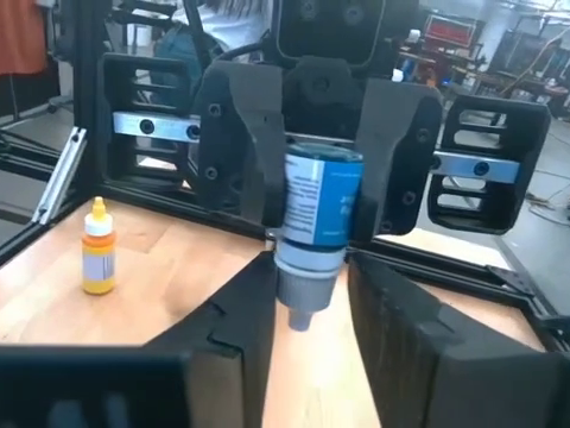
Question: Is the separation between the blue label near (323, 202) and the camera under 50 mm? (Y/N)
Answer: N

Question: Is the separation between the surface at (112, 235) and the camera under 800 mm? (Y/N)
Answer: Y

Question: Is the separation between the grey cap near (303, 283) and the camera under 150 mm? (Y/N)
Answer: Y

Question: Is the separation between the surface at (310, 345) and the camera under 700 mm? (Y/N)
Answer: Y

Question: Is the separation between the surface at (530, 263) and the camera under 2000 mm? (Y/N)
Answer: N

